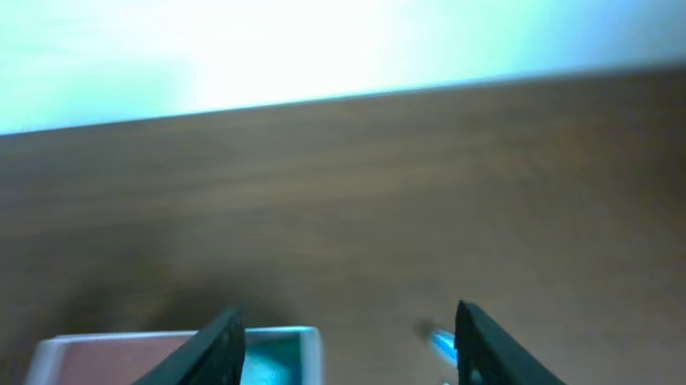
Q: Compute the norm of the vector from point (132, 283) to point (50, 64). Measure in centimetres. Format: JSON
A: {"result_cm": 25.7}
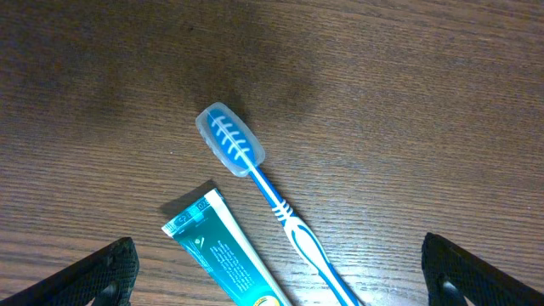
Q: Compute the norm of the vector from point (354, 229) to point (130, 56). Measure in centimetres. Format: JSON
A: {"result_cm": 15.5}
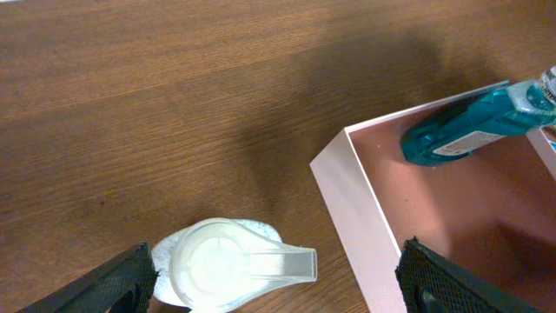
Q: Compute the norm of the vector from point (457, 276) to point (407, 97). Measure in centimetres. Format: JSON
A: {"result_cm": 33.9}
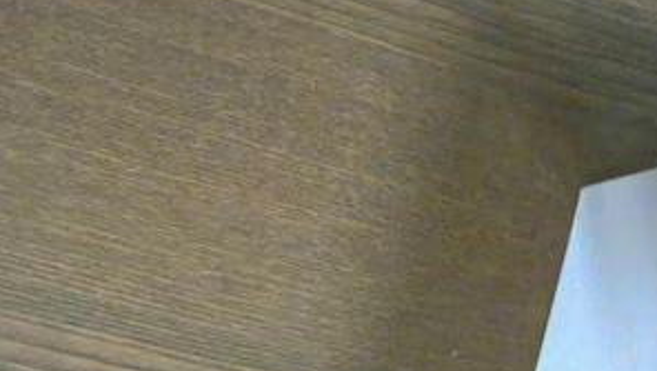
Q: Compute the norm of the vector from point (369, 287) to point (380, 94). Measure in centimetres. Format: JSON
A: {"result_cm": 7.6}
